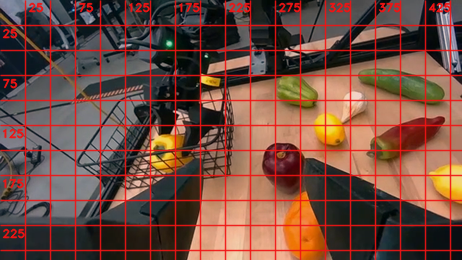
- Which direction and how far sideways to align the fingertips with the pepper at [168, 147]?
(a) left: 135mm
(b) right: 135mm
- a
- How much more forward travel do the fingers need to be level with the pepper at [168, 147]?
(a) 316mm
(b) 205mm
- a
